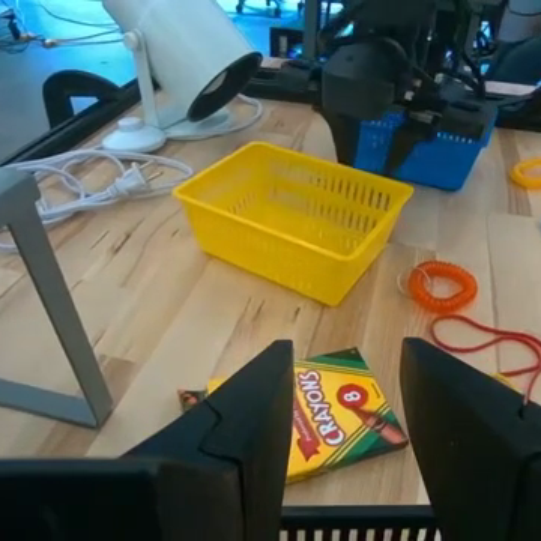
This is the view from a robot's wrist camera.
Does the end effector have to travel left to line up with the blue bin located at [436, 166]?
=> no
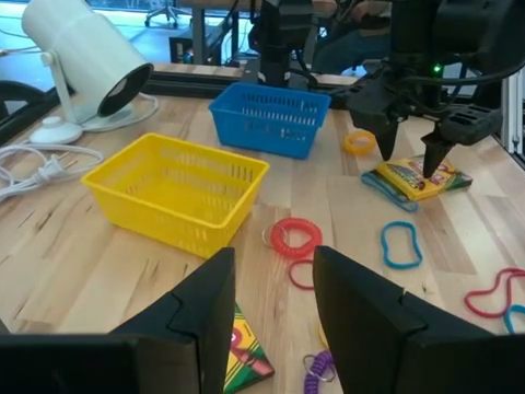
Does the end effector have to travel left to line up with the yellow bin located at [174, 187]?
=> yes
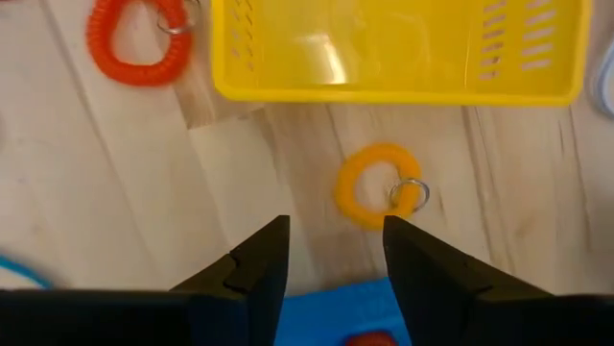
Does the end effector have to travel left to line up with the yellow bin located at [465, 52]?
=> no
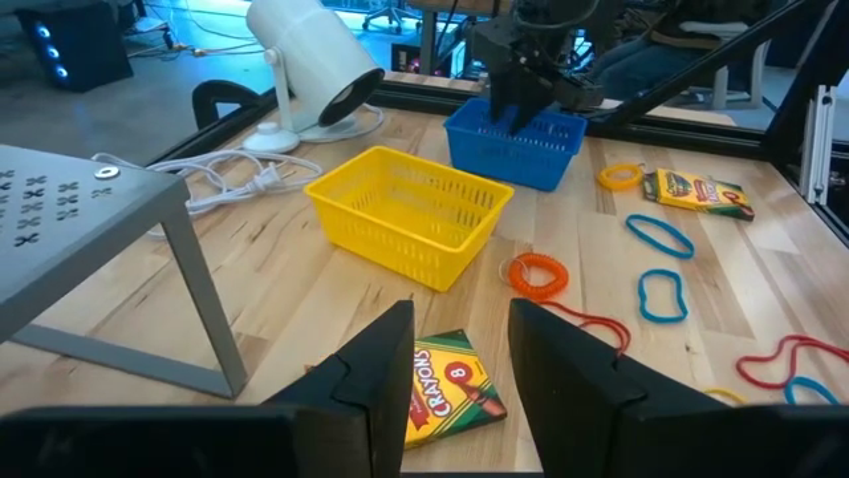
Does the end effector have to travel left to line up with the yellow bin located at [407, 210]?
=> yes
